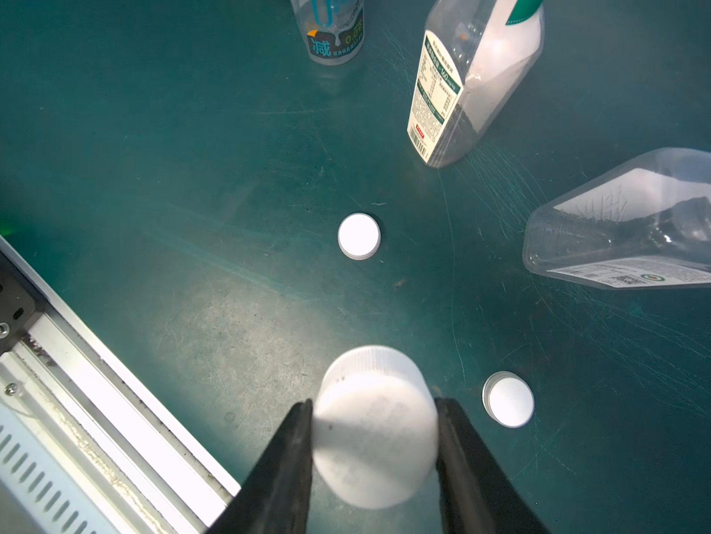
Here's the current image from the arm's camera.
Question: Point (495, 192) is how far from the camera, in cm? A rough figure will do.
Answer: 29

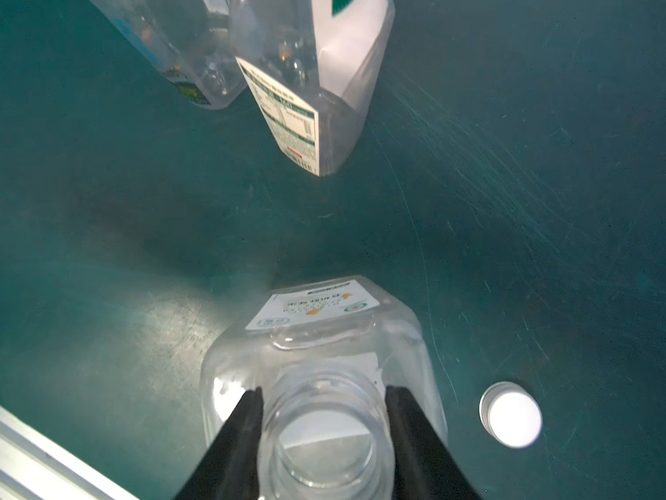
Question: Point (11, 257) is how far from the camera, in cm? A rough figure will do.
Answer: 23

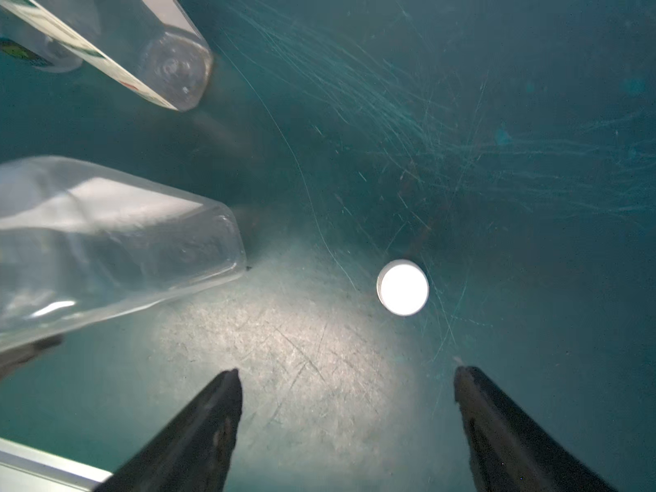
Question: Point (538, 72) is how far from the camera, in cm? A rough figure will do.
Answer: 22

